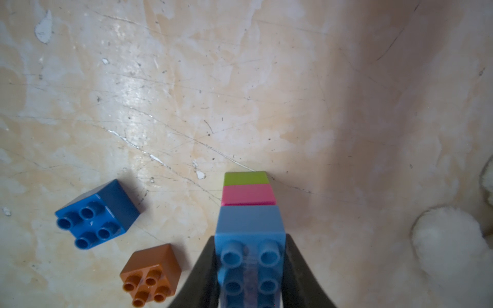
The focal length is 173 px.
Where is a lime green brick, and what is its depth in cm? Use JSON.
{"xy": [245, 178], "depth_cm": 12.3}
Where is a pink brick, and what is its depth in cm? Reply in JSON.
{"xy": [247, 194], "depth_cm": 10.3}
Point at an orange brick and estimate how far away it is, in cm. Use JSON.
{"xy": [152, 269], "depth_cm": 13.1}
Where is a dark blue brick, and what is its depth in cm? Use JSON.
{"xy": [99, 213], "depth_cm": 11.0}
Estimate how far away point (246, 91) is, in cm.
11.7
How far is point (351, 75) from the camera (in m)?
0.120
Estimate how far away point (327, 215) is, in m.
0.152
